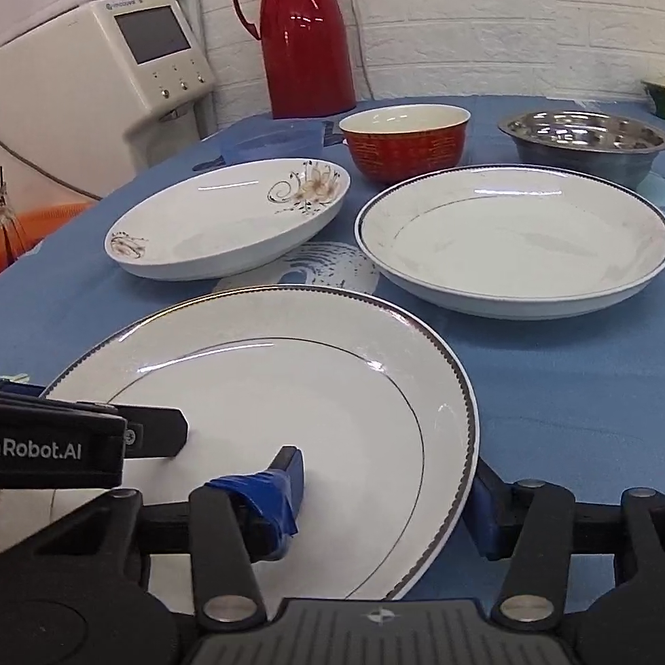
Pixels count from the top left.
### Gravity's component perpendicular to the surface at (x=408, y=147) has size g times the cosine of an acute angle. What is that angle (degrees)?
around 77 degrees

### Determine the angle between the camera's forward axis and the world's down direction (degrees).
around 55 degrees

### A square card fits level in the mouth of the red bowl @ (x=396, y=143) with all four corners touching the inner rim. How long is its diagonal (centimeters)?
around 9.9 cm

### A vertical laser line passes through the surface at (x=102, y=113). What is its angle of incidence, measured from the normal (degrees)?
around 89 degrees

